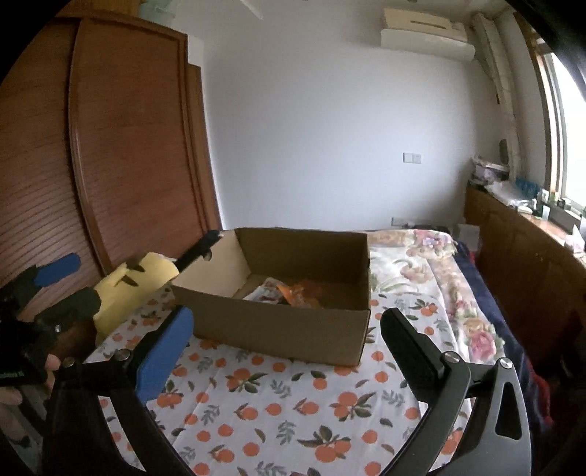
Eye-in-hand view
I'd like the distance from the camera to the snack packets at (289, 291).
around 0.42 metres
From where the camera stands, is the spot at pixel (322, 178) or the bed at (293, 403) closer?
the bed at (293, 403)
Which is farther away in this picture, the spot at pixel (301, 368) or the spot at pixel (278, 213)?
the spot at pixel (278, 213)
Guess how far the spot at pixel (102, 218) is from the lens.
around 0.65 metres
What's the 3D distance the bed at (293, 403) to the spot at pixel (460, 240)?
around 1.95 metres
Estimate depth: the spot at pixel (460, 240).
around 1.51 metres
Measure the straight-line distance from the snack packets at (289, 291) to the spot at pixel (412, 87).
around 2.06 metres
